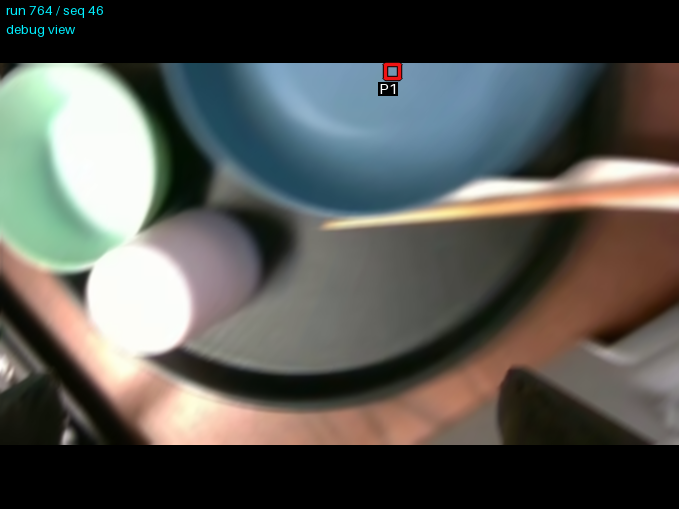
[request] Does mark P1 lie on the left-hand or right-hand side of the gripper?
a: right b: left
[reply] a: right
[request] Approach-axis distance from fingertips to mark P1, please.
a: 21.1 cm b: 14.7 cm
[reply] a: 21.1 cm
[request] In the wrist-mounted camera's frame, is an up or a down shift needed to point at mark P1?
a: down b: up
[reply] b: up
